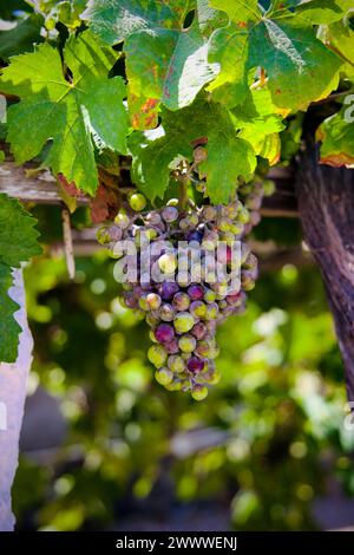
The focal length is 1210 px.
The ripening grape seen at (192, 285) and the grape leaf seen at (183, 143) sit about 0.111 metres from each other.
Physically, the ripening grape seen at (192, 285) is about 0.162 metres in length.
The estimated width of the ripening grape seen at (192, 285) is 0.106 metres.
